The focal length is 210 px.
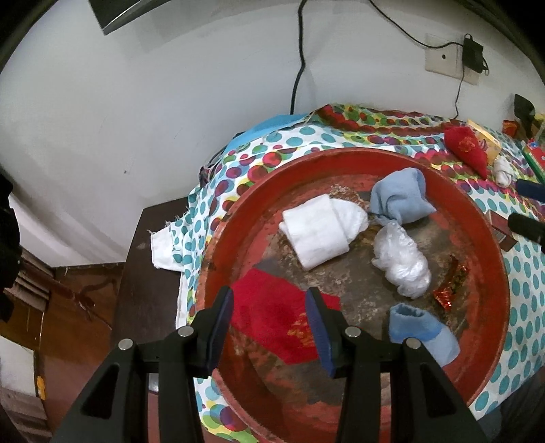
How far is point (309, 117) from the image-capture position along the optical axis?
289mm

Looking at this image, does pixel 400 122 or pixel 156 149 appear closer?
pixel 400 122

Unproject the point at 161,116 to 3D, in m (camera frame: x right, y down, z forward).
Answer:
(-0.222, -0.245, 0.339)

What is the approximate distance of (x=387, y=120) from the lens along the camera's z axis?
1.024 feet

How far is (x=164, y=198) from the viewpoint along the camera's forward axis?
1.818 ft

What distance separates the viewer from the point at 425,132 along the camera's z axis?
0.924ft

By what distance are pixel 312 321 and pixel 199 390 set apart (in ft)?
0.54

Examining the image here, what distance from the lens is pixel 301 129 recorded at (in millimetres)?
294

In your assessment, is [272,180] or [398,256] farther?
[272,180]

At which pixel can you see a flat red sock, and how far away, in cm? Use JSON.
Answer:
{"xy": [272, 313], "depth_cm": 14.8}

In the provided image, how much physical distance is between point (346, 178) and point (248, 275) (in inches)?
7.13

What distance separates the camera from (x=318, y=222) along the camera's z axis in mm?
187

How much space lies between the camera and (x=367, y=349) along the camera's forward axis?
0.06m

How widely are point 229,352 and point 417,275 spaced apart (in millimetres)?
183

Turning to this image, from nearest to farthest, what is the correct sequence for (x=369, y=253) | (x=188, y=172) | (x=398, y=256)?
(x=398, y=256), (x=369, y=253), (x=188, y=172)

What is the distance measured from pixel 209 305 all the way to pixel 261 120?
34.8 centimetres

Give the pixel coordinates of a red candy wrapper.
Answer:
(449,289)

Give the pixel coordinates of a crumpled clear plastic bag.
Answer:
(402, 265)

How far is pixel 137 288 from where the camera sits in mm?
420

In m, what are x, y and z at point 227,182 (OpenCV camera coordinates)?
(-0.057, -0.074, 0.281)

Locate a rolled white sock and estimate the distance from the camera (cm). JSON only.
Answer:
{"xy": [320, 231], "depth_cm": 18.5}

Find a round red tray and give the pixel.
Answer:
(490, 245)
